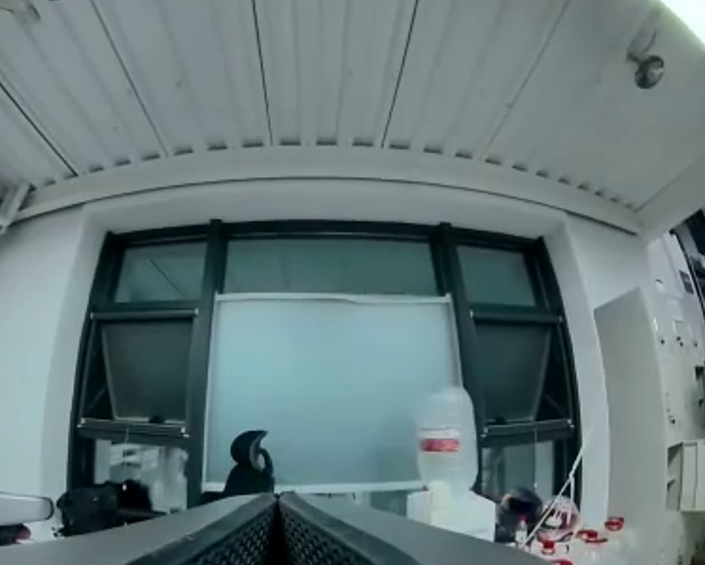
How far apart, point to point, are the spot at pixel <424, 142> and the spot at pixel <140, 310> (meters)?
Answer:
Around 2.18 meters.
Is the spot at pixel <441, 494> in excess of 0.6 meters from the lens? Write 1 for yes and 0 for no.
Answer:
1
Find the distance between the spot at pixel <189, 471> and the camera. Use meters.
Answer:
The spot at pixel <189, 471> sits about 1.18 meters away.
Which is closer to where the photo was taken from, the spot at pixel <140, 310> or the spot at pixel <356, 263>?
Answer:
The spot at pixel <140, 310>, by the look of it.
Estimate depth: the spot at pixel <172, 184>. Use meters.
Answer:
1.67 meters, roughly.
